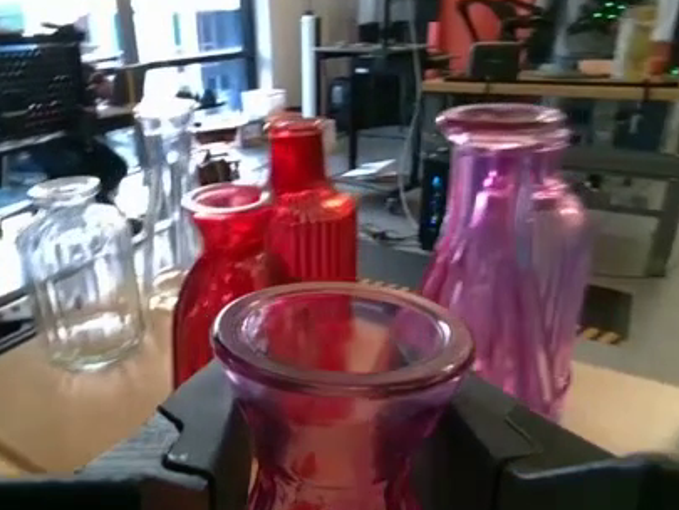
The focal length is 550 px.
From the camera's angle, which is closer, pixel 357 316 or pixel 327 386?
pixel 327 386

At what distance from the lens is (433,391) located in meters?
0.071

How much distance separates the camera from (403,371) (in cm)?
7.1

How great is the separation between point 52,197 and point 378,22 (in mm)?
3462

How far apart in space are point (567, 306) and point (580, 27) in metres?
3.055

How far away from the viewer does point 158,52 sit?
4210 millimetres

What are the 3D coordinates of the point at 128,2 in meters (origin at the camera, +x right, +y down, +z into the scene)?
(-1.573, -1.880, 3.914)

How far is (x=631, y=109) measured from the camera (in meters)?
2.878

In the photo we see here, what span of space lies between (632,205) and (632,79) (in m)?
0.620

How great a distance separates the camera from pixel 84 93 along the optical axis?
7.055 ft

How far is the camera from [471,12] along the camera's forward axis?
3.354 metres

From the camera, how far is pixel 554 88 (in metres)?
2.597

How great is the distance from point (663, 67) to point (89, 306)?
9.999 ft

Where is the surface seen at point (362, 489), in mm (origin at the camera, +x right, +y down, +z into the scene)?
(3, 32, 75)

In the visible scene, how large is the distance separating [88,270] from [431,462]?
0.243 meters

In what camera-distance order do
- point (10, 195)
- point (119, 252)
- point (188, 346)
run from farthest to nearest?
1. point (10, 195)
2. point (119, 252)
3. point (188, 346)

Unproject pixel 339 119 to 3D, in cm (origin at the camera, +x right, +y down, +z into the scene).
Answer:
(-1.3, -98.2, 402.3)

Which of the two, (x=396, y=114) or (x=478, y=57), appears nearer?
(x=478, y=57)

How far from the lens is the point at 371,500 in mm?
76

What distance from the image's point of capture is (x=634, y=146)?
9.527 feet

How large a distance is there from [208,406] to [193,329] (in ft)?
0.500

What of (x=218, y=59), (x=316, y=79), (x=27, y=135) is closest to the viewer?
(x=27, y=135)

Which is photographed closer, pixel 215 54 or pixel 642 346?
pixel 642 346
